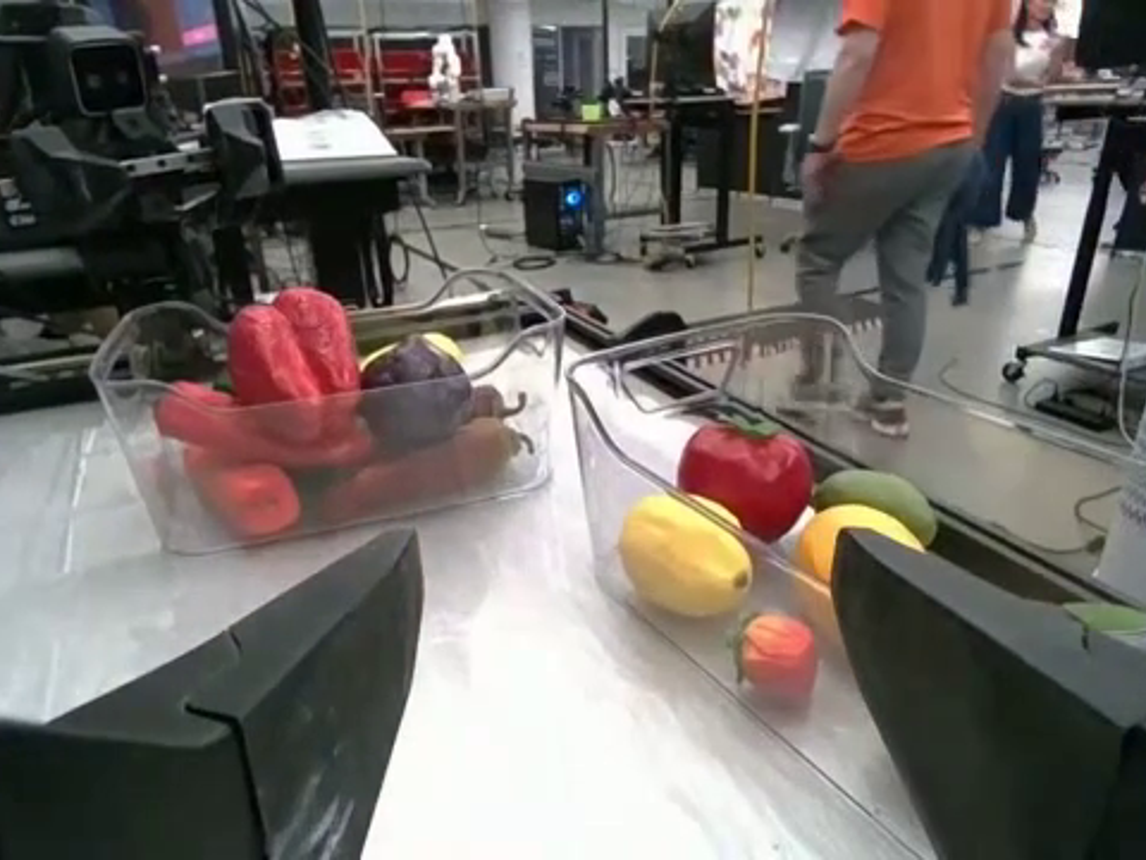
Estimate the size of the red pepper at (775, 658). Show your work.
Actual size ~ 3.5 cm
Endpoints: (775, 615), (775, 698)
Size in pixels = 698 - 615 = 83 px
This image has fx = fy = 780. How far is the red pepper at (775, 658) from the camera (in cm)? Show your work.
Depth = focal length * actual size / size in pixels = 780 * 3.5 / 83 = 32.9 cm
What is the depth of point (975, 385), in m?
2.873
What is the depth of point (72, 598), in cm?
40.5
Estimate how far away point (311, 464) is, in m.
0.436
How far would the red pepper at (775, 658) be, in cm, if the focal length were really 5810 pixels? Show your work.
Depth = focal length * actual size / size in pixels = 5810 * 3.5 / 83 = 245.0 cm
